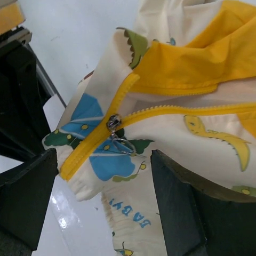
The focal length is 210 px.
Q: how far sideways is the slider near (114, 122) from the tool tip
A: 0.8 cm to the right
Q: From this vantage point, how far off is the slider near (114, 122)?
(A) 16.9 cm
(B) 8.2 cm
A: (A)
